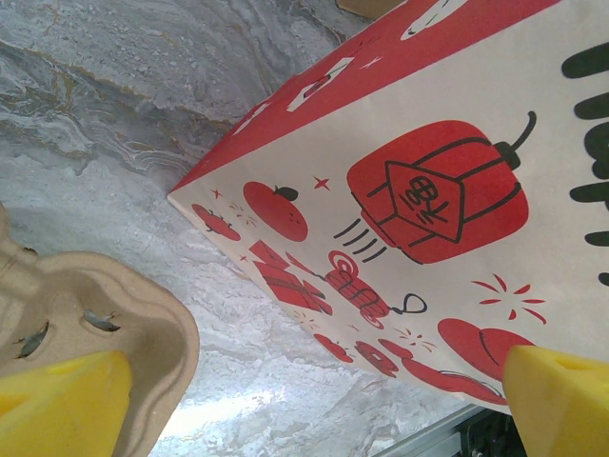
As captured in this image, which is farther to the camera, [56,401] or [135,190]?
[135,190]

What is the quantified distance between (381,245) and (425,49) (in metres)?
0.07

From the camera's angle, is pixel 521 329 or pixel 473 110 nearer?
pixel 473 110

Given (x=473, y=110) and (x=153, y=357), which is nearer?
(x=473, y=110)

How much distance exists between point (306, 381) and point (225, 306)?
0.10 metres

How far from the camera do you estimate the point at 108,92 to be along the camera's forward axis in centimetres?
24.3

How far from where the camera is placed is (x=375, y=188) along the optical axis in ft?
0.41

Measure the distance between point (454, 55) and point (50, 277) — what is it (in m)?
0.19

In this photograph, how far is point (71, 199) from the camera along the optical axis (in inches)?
8.90

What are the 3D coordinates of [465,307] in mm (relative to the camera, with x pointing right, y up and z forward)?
(60, -30, 144)

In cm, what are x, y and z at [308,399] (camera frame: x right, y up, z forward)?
(0.0, -14.3, 31.3)

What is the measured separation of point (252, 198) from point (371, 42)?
89 mm

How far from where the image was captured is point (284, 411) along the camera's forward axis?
0.979 feet

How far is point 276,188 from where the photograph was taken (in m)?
0.17

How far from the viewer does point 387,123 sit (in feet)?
0.34

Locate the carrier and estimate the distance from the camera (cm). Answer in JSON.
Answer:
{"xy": [86, 324], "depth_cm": 21.6}

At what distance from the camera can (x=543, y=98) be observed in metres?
0.08

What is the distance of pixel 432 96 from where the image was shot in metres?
0.09
